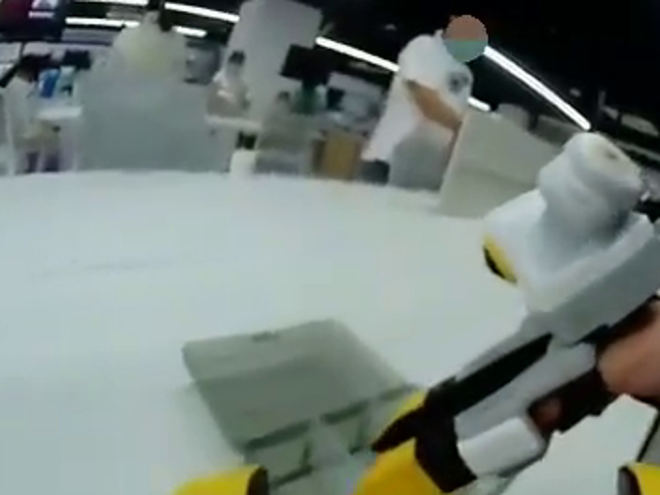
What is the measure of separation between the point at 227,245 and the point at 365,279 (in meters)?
0.236

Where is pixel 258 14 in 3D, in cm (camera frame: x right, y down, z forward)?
(-117.2, -317.2, 474.6)

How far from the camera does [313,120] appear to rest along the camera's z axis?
3208 millimetres

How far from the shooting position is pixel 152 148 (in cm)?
115.2

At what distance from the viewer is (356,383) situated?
33.9 cm

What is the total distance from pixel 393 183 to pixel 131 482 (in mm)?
1551

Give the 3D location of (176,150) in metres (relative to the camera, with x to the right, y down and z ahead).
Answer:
(-0.517, -0.323, 1.220)

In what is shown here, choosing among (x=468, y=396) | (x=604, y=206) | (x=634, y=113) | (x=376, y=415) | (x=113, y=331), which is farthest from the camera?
(x=634, y=113)

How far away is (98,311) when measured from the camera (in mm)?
399

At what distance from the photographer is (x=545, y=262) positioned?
0.458 feet

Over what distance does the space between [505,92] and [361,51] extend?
1983mm

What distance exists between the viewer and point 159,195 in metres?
0.854

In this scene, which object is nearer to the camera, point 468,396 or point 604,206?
point 604,206

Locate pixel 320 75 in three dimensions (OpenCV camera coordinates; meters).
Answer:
(-0.186, -1.799, 3.936)

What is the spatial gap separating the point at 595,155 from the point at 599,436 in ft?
1.204

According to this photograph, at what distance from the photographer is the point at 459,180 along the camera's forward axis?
1.216 m

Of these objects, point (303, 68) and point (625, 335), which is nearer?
point (625, 335)

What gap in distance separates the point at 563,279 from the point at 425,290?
1.665ft

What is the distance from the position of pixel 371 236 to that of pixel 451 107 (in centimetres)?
99.7

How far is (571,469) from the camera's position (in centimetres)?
27.7

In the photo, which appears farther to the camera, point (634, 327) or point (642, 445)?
point (642, 445)

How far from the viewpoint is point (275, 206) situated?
93.2 centimetres

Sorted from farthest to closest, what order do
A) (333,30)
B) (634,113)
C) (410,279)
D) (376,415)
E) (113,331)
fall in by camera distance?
1. (333,30)
2. (634,113)
3. (410,279)
4. (113,331)
5. (376,415)
